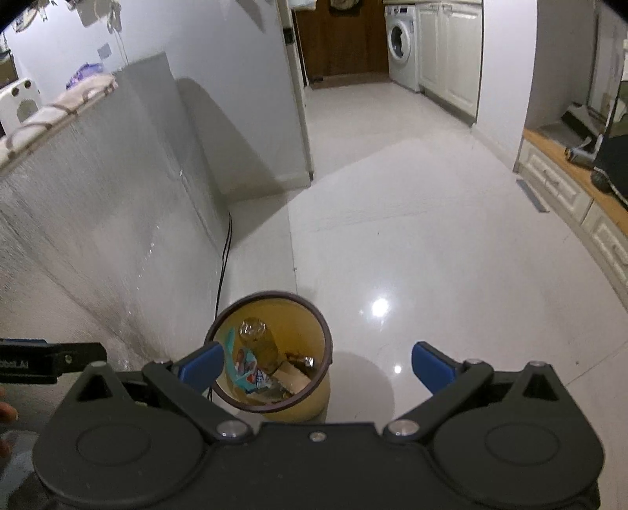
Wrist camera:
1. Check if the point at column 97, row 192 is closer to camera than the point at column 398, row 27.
yes
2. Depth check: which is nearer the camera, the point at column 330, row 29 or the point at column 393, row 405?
point at column 393, row 405
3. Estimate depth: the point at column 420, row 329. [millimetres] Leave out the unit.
780
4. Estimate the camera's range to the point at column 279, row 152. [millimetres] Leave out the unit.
1144
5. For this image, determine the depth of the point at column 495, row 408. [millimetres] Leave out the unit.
56
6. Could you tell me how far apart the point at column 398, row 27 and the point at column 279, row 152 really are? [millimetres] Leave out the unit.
1959
